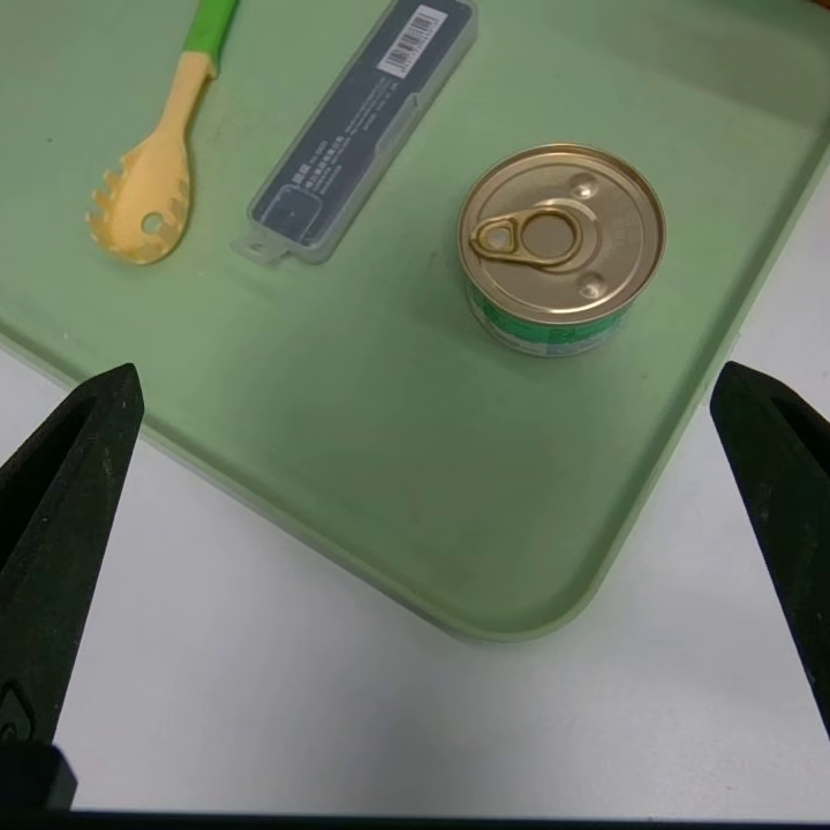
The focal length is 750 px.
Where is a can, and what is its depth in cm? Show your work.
Position in the image: (561, 226)
Edges: (459, 250), (662, 250)
Apparent size = 662 − 459 = 203 px
Real size ≈ 6.4 cm
Distance from the camera = focal length × real size / apparent size = 750 × 6.4 / 203 = 23.6 cm
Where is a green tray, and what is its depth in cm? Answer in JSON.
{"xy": [449, 457], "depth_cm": 26.6}
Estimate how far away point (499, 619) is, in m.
0.249
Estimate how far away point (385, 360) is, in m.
0.280
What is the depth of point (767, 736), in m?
0.228
